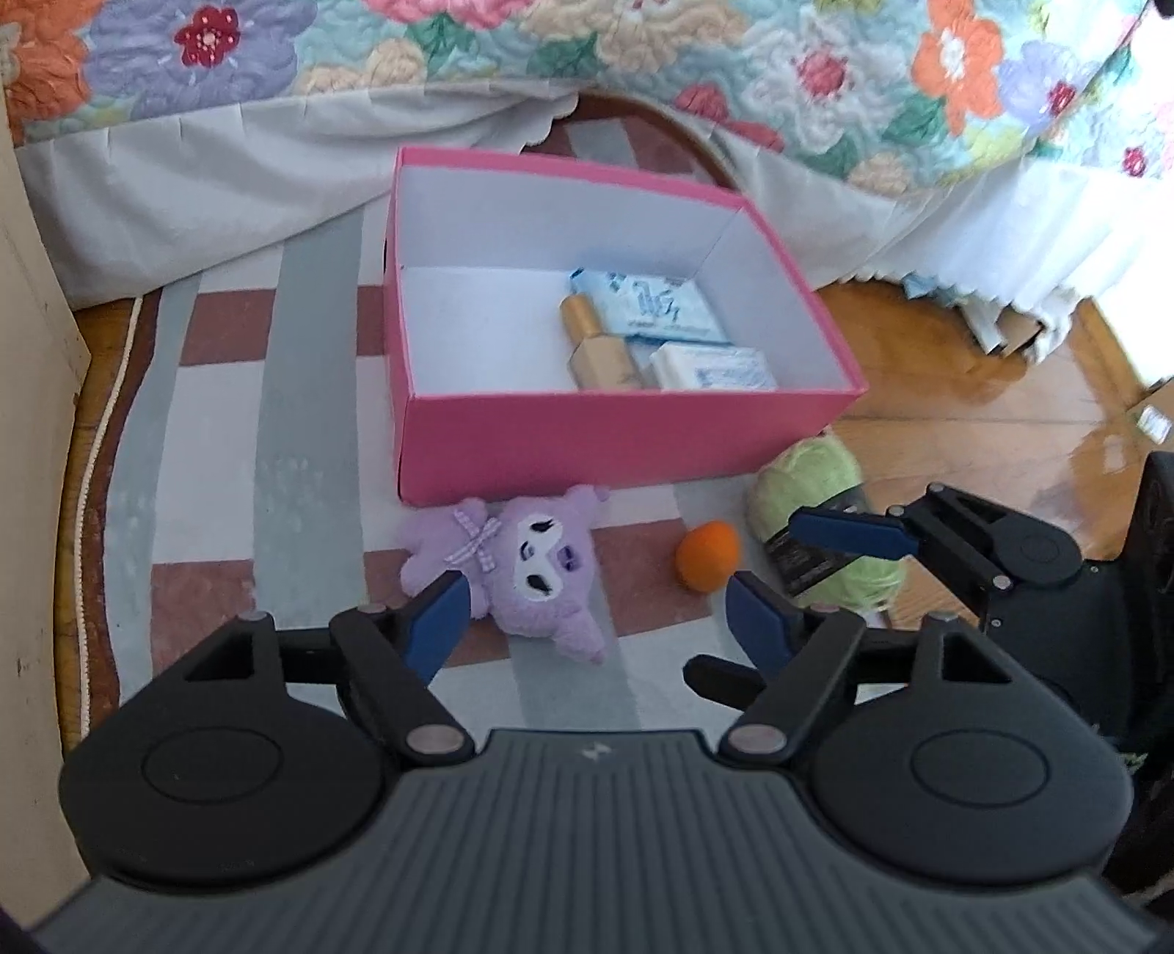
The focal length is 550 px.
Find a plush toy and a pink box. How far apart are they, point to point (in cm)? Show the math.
Plush toy: pixel (527, 561), depth ≈ 27.4 cm
Pink box: pixel (486, 233), depth ≈ 38.6 cm
Gap across the image ≈ 22.7 cm
Depth gap = 38.6 − 27.4 = 11.2 cm
Total distance = √(gap across the image² + depth gap²) = √(22.7² + 11.2²) = 25.3 cm
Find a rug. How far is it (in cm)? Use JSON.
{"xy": [250, 492], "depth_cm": 27.2}
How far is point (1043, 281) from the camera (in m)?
0.51
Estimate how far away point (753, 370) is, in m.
0.38
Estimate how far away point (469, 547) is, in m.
0.27
